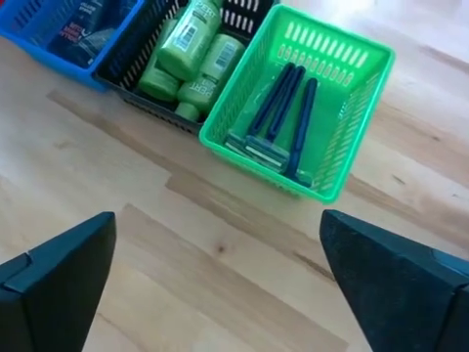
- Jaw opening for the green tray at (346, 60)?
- 11.3 centimeters
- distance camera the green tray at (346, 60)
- 29.2 centimeters
